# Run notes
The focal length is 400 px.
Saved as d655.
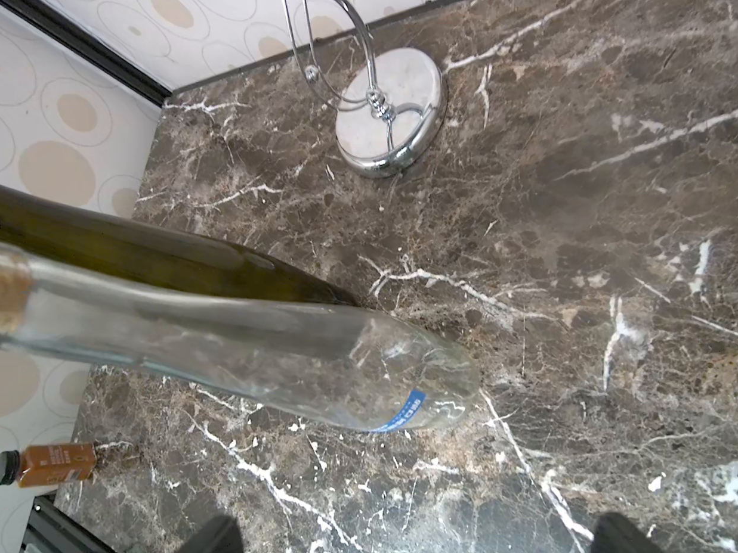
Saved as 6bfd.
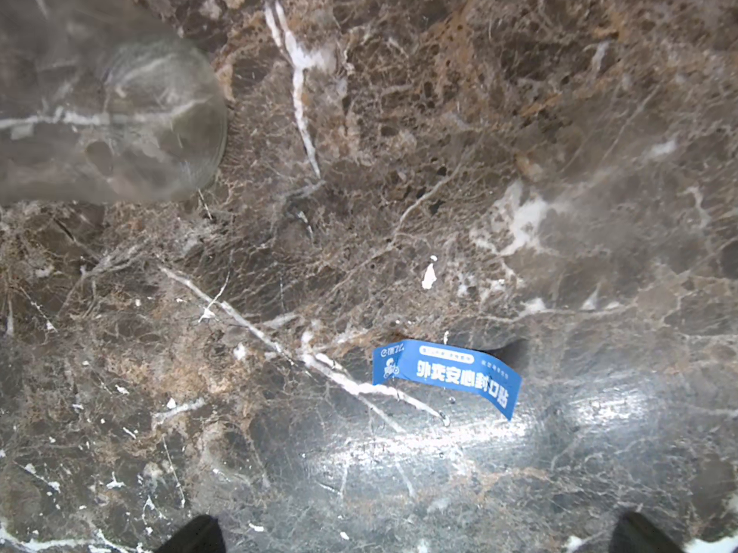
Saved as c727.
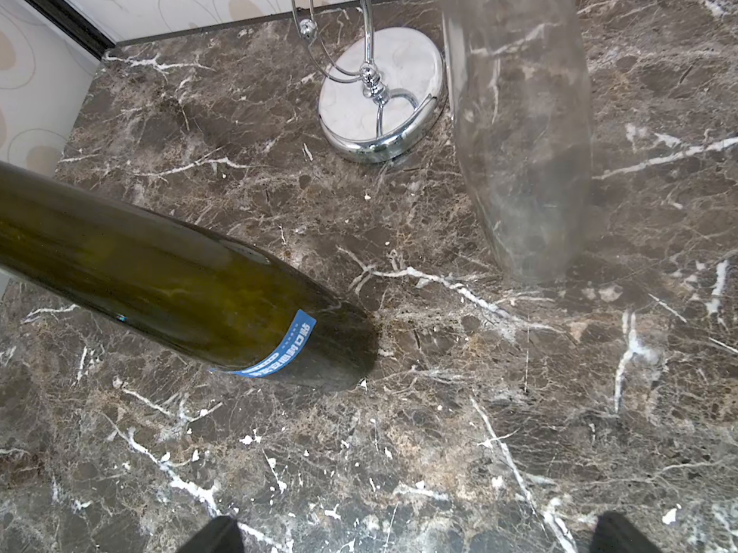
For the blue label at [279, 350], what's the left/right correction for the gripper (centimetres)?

8.6 centimeters to the left

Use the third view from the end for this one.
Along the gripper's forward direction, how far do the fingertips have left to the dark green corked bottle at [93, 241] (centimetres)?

16.5 centimeters

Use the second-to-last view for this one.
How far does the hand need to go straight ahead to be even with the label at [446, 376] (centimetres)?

9.5 centimeters

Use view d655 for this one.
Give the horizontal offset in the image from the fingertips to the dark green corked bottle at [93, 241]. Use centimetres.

19.4 centimeters to the left

